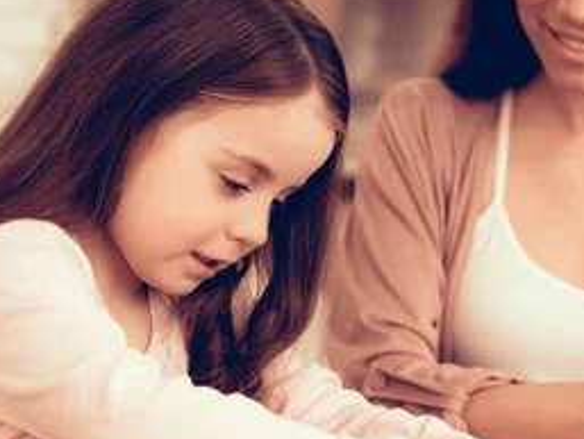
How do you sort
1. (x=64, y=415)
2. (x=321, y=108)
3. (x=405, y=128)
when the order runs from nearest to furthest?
(x=64, y=415) < (x=321, y=108) < (x=405, y=128)

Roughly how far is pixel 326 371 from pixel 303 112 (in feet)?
0.90

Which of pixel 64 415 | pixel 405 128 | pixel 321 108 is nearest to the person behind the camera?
pixel 64 415

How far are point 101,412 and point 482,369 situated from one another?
0.57 meters

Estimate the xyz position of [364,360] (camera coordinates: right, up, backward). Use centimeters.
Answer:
(7, -15, -163)

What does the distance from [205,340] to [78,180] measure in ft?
0.76

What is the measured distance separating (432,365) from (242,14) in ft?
1.47

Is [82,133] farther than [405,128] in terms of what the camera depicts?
No

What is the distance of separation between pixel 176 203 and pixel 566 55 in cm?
54

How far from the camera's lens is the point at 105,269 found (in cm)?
139

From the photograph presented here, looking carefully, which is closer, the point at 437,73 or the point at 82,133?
the point at 82,133

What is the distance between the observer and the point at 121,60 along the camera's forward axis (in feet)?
4.28

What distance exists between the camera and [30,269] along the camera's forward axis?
3.91ft

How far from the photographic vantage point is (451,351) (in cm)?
174

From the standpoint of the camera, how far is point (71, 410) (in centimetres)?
112

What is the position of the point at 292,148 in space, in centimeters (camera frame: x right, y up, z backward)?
(0, 6, -128)

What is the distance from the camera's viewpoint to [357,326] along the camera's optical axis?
1674mm

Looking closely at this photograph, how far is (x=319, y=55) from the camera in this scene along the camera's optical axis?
4.37 feet

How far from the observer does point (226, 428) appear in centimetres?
110

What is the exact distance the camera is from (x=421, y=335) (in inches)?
65.4

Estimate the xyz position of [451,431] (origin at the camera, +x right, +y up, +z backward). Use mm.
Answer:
(133, -177, -1322)

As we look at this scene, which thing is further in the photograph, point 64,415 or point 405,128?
point 405,128

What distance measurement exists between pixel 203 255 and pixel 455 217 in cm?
51
